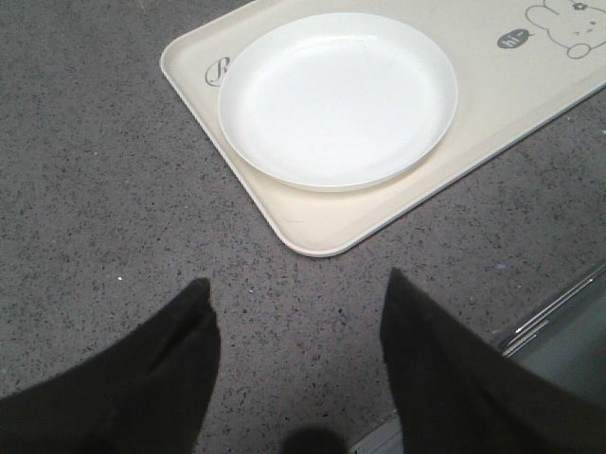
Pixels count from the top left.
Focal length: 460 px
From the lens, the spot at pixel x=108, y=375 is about 2.9 in away.
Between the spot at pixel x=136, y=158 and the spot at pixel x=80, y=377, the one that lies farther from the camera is the spot at pixel x=136, y=158.
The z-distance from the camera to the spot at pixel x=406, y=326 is 4.1 in.
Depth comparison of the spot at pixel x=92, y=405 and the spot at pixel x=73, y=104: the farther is the spot at pixel x=73, y=104.
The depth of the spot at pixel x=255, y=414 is 10.2 in.
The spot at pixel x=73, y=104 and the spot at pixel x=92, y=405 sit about 16.1 in from each other.
